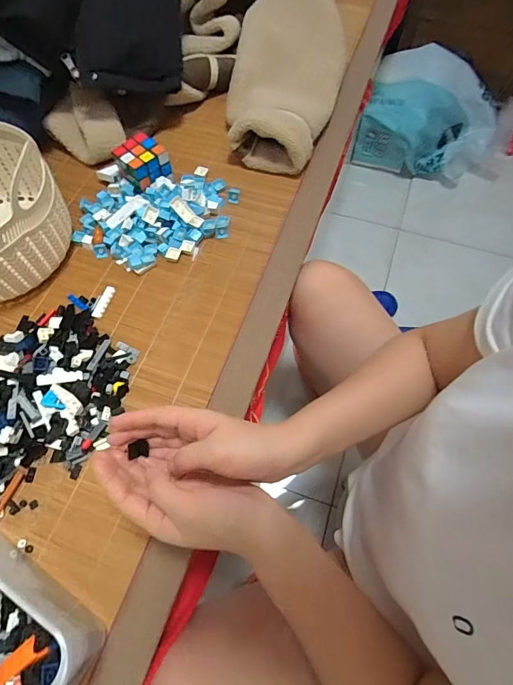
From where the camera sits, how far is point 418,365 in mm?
385

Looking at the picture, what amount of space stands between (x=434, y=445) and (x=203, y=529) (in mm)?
191

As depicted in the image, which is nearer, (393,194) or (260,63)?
(260,63)

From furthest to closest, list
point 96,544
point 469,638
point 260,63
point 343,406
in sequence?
1. point 260,63
2. point 96,544
3. point 343,406
4. point 469,638

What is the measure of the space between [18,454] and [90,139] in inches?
19.06

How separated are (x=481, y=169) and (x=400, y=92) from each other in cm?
38.5

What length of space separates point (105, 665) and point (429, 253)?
1.22 m

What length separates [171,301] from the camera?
53.4 cm

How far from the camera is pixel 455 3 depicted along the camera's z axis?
3.512 feet

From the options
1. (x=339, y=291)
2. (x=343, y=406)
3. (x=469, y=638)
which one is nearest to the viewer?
(x=469, y=638)

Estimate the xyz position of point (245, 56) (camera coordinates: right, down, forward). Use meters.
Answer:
(-0.019, -0.483, 0.662)

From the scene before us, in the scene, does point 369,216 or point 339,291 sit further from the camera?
point 369,216

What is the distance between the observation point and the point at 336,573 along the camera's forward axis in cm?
34.1

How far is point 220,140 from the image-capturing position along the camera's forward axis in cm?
68.2

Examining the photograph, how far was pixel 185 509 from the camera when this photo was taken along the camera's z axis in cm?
29.9

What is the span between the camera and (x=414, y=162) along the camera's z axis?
4.069ft

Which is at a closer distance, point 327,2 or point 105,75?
point 105,75

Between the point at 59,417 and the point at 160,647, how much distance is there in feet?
0.84

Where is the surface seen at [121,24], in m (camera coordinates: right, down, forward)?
(-0.201, -0.473, 0.585)

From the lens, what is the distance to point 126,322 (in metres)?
0.52

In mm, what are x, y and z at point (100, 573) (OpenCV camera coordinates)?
(-159, 235, 399)

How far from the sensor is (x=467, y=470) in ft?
0.91

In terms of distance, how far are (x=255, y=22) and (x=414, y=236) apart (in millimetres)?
755
